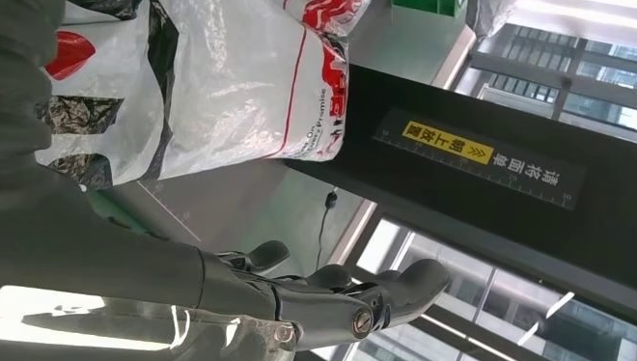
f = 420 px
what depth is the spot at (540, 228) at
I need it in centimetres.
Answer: 29.0
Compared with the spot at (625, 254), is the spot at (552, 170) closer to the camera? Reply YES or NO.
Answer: NO
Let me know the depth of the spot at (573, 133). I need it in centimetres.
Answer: 31.9
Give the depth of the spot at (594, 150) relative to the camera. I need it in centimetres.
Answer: 30.8
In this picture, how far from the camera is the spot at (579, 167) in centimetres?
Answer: 30.4
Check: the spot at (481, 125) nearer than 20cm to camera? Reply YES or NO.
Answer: NO
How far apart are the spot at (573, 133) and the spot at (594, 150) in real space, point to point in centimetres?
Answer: 2.0
